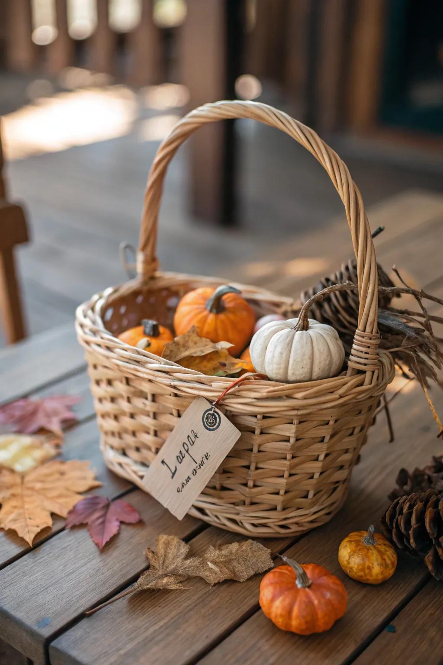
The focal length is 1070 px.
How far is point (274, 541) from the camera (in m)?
0.964
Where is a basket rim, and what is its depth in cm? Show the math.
Location: (195, 378)
Edge pixels: (75, 319), (378, 388)
Size in the image = √((378 − 75)² + (388 − 319)²) = 311 px
Real size ≈ 27.0 cm
Distance = focal length × real size / size in the image = 1070 × 27.0 / 311 = 92.9 cm
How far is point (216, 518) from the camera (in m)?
0.968
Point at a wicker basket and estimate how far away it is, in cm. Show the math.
Location: (265, 414)
Edge pixels: (186, 117), (272, 533)
Size in the image = √((272 − 186)² + (533 − 117)²) = 425 px
Real size ≈ 37.4 cm
Distance = focal length × real size / size in the image = 1070 × 37.4 / 425 = 94.2 cm
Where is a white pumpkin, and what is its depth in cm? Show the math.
Location: (297, 351)
Edge pixels: (250, 350), (344, 352)
Size in the image = √((344 − 250)² + (352 − 350)²) = 94 px
Real size ≈ 8.0 cm
Distance = focal length × real size / size in the image = 1070 × 8.0 / 94 = 91.1 cm
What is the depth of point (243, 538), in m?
0.967
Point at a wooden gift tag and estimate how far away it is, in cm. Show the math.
Location: (191, 457)
Edge pixels: (162, 505), (217, 409)
Size in the image = √((217 − 162)² + (505 − 409)²) = 111 px
Real size ≈ 9.6 cm
Distance = focal length × real size / size in the image = 1070 × 9.6 / 111 = 92.5 cm
